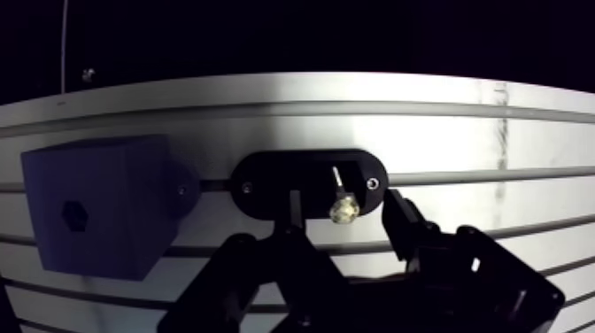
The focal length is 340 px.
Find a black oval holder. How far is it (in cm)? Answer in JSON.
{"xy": [265, 181], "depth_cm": 21.8}
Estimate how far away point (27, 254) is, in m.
0.24
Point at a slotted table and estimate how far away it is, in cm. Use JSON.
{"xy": [459, 133], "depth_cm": 22.2}
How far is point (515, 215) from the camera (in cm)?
23.5
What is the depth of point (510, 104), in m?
0.22
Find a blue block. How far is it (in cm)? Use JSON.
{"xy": [106, 208], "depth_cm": 16.0}
